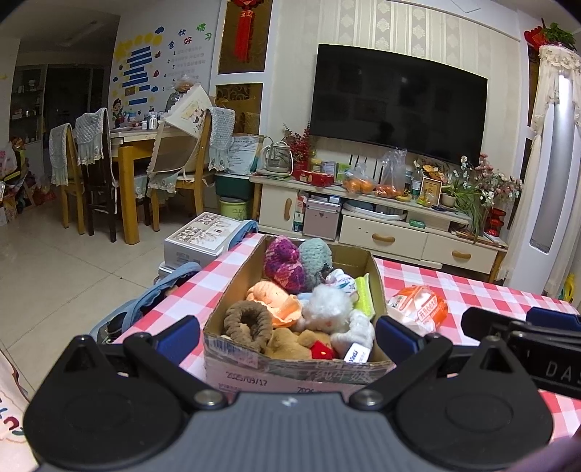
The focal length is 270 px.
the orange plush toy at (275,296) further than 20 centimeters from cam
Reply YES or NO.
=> YES
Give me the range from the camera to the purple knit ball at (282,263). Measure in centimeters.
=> 40.0
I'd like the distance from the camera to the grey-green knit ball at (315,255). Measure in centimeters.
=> 43.6
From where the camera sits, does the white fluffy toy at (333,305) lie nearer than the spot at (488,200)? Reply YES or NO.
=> YES
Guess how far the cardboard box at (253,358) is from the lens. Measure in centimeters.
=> 24.3
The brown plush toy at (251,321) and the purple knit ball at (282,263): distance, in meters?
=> 0.101
